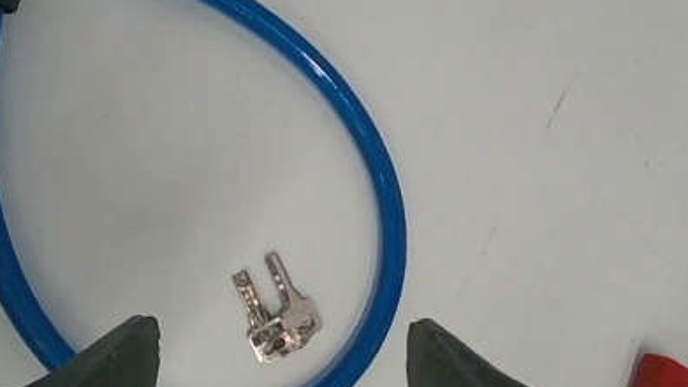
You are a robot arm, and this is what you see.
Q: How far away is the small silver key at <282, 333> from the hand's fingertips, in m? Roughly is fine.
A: 0.15 meters
